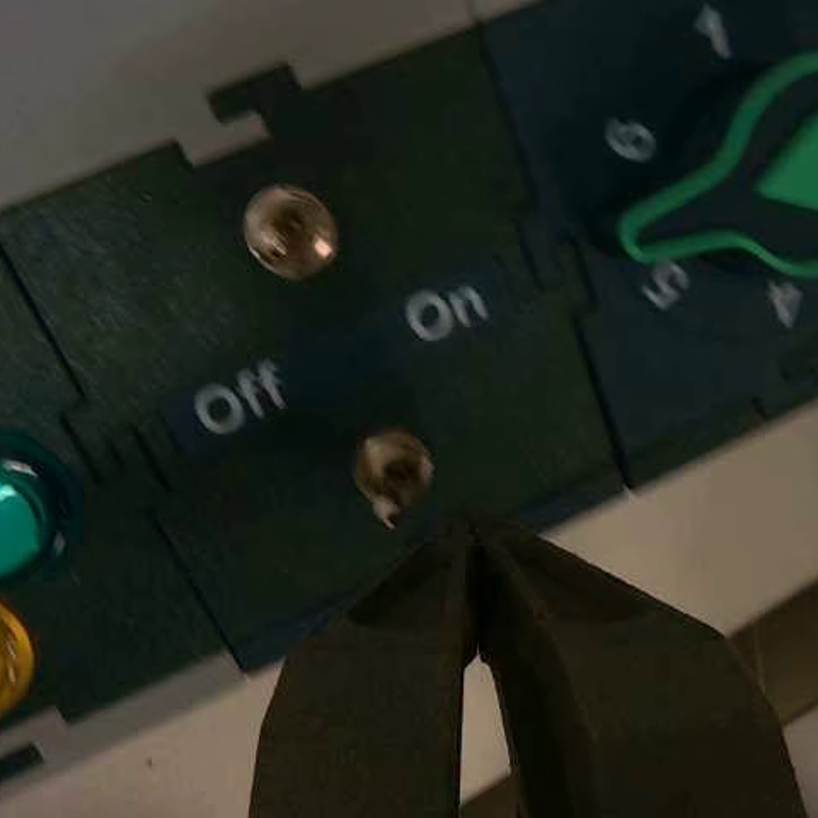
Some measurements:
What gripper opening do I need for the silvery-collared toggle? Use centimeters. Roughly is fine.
2
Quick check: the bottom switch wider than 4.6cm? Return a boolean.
false
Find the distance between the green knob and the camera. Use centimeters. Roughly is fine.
15
